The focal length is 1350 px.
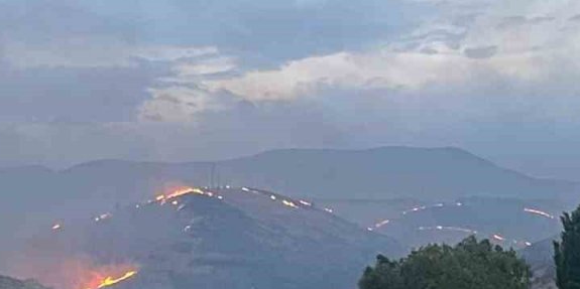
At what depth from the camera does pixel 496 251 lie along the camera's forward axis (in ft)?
183

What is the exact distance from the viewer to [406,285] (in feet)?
169

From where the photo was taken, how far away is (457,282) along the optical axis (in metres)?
48.0

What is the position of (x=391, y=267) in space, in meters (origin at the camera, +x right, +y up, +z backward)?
(4.22, -5.08, -56.10)

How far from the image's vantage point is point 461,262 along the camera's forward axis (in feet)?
167

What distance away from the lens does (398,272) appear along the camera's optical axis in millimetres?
53441

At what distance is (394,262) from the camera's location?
58.3 metres

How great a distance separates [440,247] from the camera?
5461 centimetres

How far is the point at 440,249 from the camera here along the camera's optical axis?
53.8 metres

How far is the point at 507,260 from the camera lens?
54.0m
